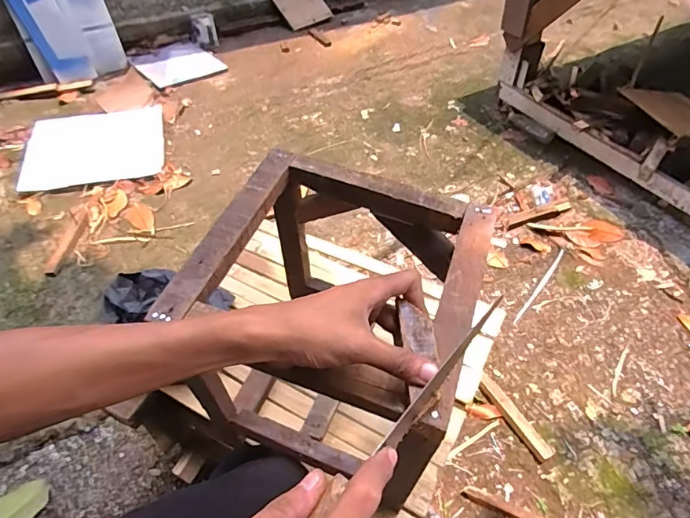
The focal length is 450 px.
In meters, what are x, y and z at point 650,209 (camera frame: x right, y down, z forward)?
(0.963, -0.152, 1.412)

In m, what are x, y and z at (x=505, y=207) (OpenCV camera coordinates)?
(0.517, -0.163, 1.451)

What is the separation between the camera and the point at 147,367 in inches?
11.73

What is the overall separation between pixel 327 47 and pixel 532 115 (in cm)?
103.7

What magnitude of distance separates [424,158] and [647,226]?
0.728 metres

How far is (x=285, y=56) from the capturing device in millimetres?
2058

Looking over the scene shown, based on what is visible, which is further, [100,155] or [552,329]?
[100,155]

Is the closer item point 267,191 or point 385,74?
point 267,191

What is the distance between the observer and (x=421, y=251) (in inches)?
19.88

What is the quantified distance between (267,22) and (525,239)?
171.3cm

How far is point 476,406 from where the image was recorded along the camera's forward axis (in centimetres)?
100.3

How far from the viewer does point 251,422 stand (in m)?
0.514

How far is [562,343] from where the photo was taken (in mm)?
1133

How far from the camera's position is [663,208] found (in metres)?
1.400

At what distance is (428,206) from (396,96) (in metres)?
1.555

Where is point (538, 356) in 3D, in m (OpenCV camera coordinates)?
(0.487, 0.247, 1.107)

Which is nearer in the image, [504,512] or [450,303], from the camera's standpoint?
[450,303]

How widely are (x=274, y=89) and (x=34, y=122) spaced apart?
0.869 meters

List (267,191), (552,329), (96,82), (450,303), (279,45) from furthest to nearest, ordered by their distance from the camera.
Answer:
(279,45) > (96,82) > (552,329) > (267,191) > (450,303)

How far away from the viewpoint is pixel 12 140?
1557mm

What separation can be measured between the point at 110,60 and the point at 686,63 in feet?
8.253

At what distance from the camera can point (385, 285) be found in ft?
1.079

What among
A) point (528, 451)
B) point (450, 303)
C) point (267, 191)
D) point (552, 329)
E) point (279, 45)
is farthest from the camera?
point (279, 45)
